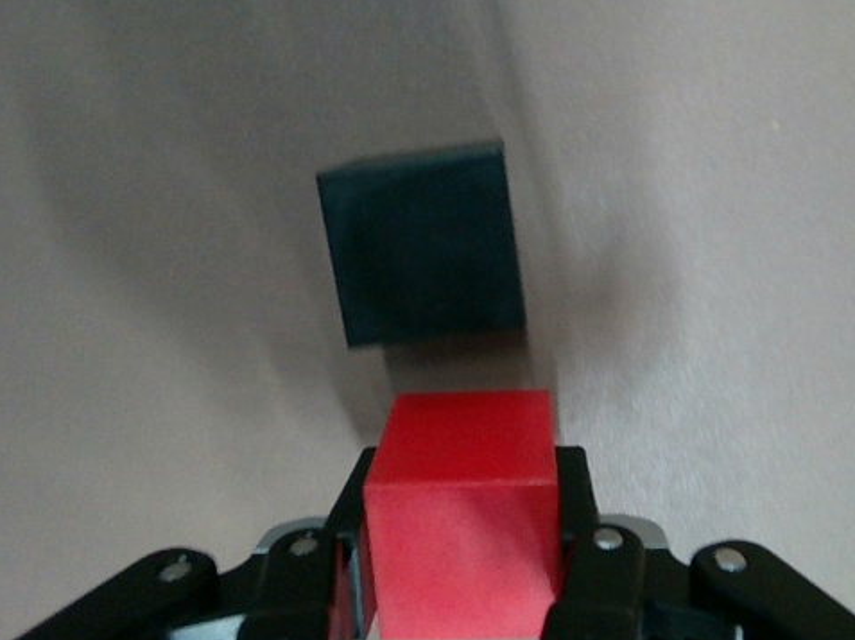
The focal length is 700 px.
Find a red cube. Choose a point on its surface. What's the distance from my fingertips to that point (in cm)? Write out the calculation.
Where the fingertips would meet: at (473, 483), depth ≈ 16.4 cm
Red cube: at (461, 488), depth ≈ 12.2 cm
Ahead = object depth - fingertip depth = 12.2 - 16.4 = -4.2 cm
Right of the fingertips ≈ 0.1 cm
Down from the fingertips ≈ -1.4 cm
Straight-line distance = sqrt(ahead^2 + right^2 + down^2) = sqrt((-4.2)^2 + 0.1^2 + (-1.4)^2) = 4.4 cm
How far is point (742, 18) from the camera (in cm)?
15.1
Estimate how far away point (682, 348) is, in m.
0.165
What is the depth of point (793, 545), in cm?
17.4
